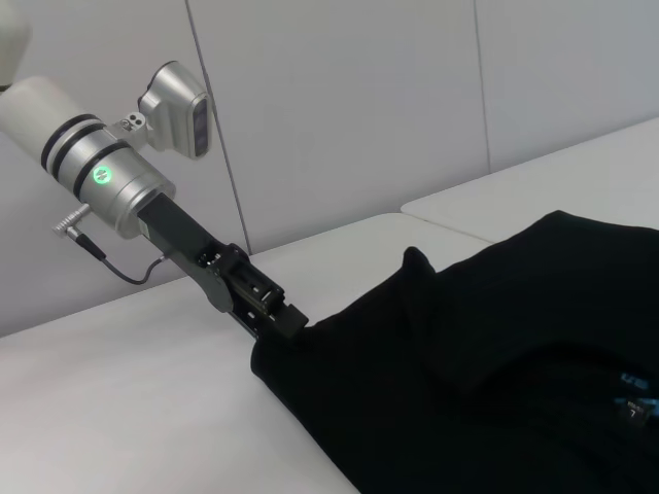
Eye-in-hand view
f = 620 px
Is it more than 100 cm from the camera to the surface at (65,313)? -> No
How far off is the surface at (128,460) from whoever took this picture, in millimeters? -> 440 mm
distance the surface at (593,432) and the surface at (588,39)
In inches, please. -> 30.5 in
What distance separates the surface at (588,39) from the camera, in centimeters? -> 96.4 cm
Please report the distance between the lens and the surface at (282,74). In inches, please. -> 31.0 in
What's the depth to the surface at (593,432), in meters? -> 0.364 m
